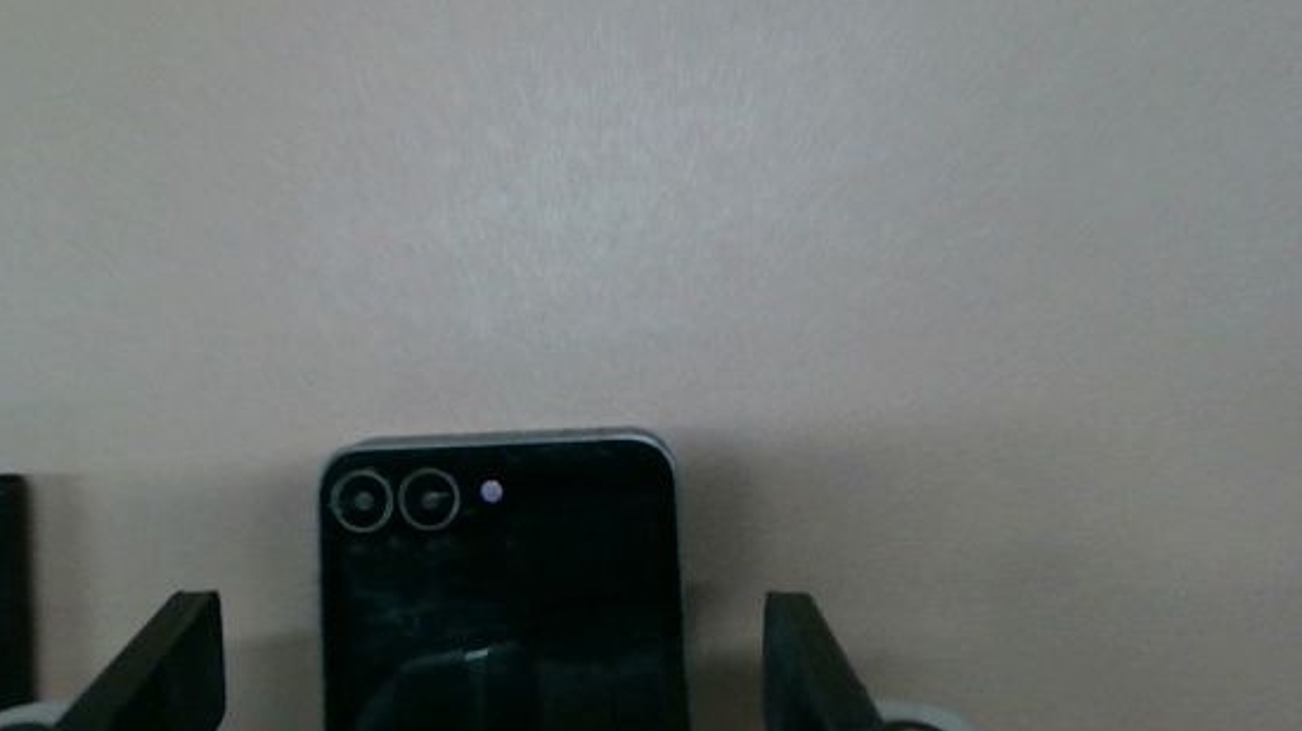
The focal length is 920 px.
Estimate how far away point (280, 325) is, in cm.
19.6
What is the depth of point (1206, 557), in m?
0.18
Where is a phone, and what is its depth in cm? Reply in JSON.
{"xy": [505, 647], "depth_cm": 16.6}
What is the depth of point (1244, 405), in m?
0.18
